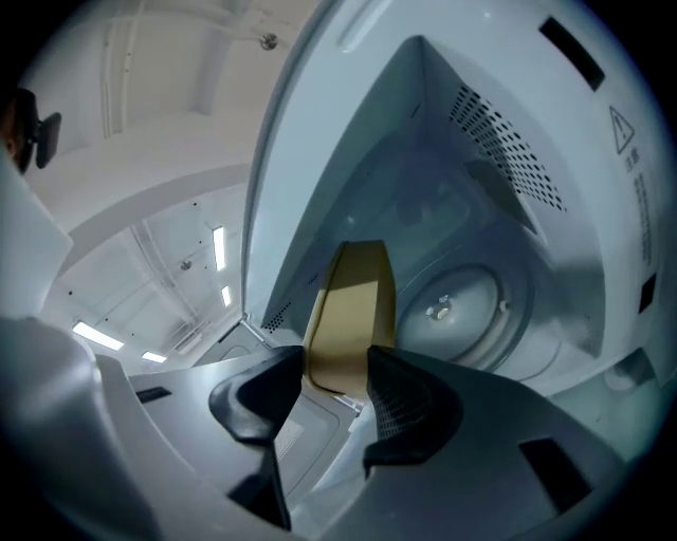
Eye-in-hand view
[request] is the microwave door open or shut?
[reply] It's open
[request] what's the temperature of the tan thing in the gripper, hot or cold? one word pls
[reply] Unknown
[request] what is distance of the tan food container at x=348, y=308 to the camera
Use cm. Spell it out.
[reply] eleven centimetres
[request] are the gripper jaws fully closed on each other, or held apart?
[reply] They're held apart, partly open around a tan object.
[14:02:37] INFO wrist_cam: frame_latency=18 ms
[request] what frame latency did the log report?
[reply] The log reported a frame latency of 18 ms.
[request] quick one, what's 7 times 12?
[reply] It's 84
[request] How far away from the viewer does pixel x=277, y=329 sit (cm)? Spell it out.
[reply] twenty-two centimetres
